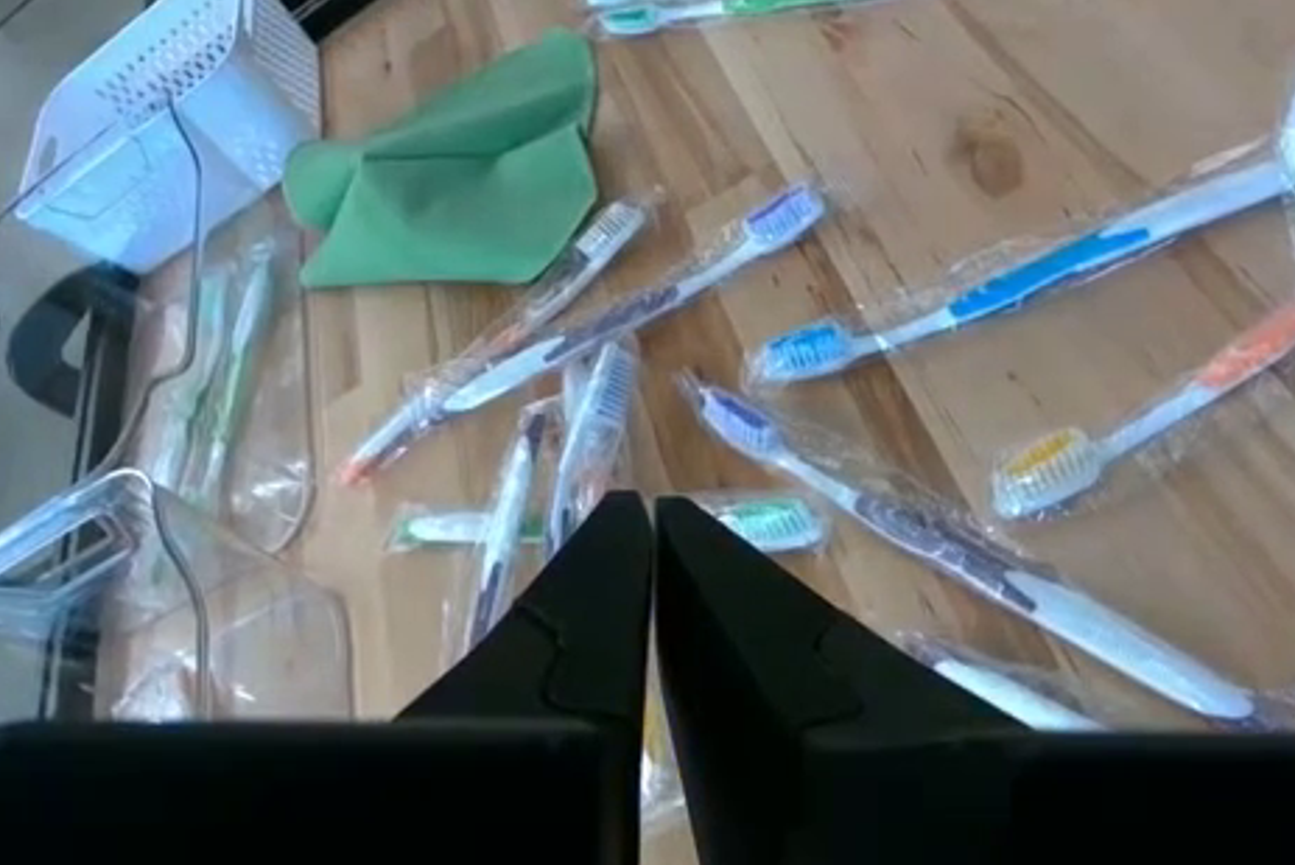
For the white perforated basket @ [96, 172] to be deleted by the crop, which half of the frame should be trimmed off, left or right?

left

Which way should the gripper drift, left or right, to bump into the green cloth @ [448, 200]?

left

